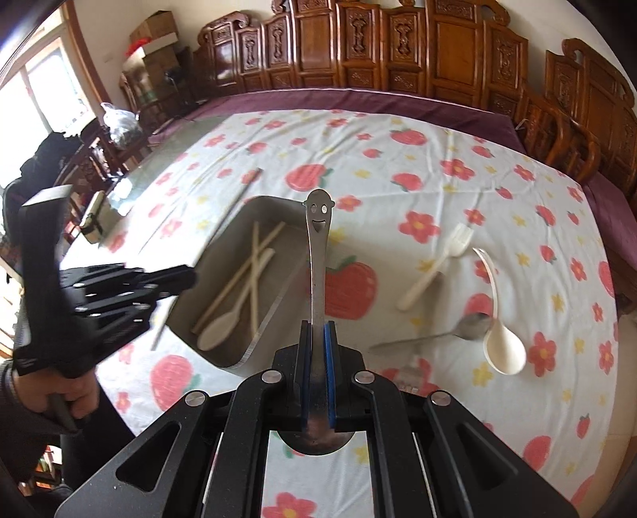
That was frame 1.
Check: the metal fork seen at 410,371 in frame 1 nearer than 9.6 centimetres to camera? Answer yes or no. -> no
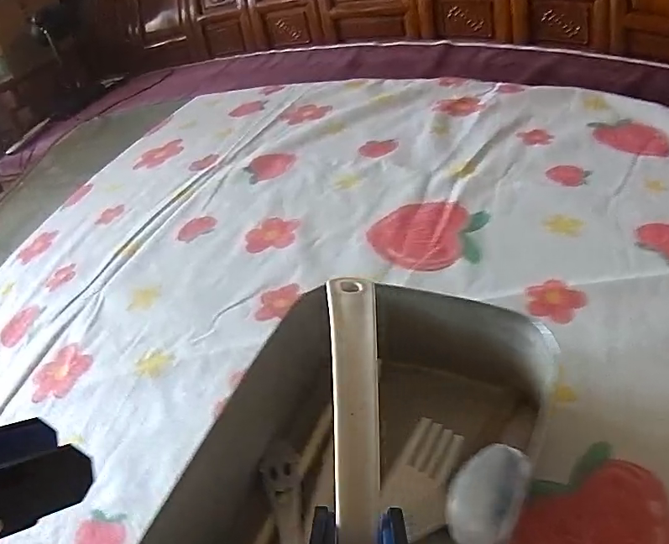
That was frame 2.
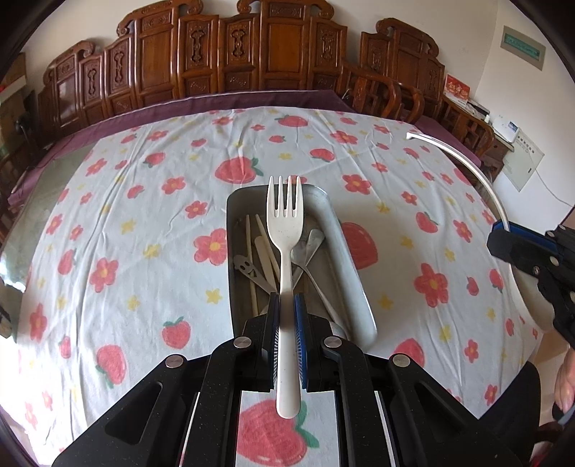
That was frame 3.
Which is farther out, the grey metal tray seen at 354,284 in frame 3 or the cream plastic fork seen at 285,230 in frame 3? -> the grey metal tray
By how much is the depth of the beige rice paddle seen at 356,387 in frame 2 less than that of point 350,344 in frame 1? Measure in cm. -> 11.5 centimetres
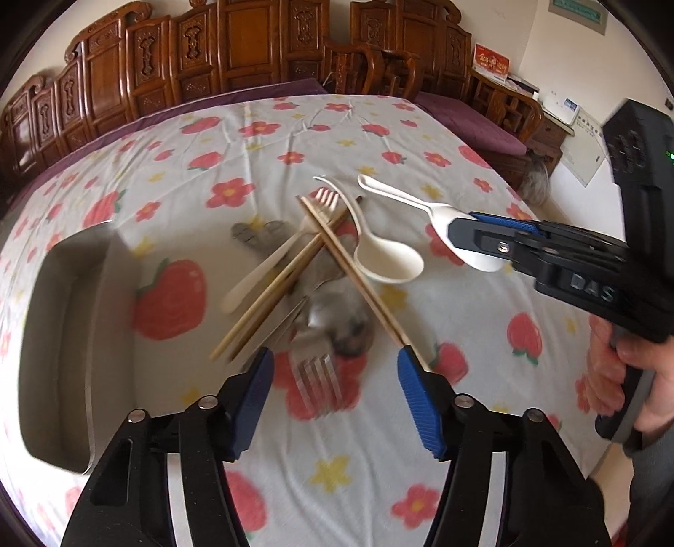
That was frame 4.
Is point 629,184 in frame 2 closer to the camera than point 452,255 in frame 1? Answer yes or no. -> no
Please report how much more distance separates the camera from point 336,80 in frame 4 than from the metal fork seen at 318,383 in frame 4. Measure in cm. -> around 59.3 centimetres
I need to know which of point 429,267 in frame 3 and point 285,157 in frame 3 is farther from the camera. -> point 285,157 in frame 3
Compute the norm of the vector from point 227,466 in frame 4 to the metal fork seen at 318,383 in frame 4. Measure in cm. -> around 8.6 centimetres
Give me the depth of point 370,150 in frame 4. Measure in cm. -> around 33.5 centimetres
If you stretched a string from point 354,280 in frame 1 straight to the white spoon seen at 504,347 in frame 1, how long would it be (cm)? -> around 19.7 centimetres
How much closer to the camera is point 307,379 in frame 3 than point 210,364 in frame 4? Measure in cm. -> 9.8 centimetres
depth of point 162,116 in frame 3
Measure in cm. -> around 74.8 centimetres
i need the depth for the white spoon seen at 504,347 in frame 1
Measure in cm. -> around 20.2 centimetres
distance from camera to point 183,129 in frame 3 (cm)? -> around 44.9 centimetres
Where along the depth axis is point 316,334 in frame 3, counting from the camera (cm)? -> around 8.7 centimetres
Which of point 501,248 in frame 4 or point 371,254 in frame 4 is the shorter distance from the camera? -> point 501,248 in frame 4
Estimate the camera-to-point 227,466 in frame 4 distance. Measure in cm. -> around 12.8 centimetres
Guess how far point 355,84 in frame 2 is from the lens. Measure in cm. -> around 62.2 centimetres
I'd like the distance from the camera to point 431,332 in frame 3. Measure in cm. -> around 22.4 centimetres
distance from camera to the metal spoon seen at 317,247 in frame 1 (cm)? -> around 13.4 centimetres
